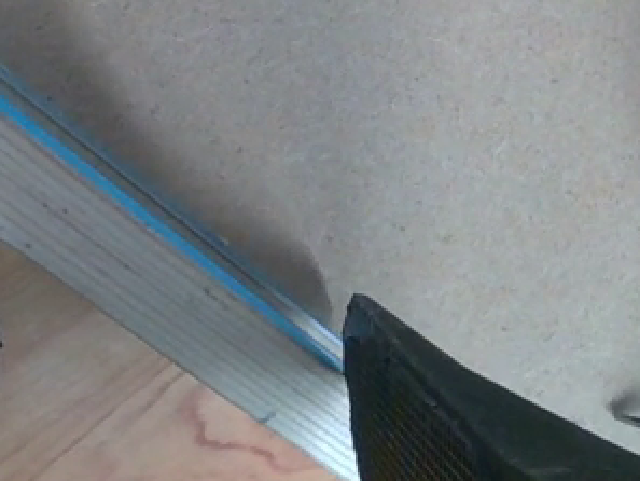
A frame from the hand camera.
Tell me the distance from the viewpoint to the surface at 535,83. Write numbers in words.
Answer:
six inches
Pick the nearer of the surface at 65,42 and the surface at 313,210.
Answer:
the surface at 65,42
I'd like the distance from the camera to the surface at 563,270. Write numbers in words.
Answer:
seven inches
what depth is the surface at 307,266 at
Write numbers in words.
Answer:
six inches
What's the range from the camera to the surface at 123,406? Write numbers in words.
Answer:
six inches
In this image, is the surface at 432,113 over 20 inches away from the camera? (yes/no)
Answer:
no
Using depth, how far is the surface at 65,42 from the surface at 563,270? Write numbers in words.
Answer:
four inches
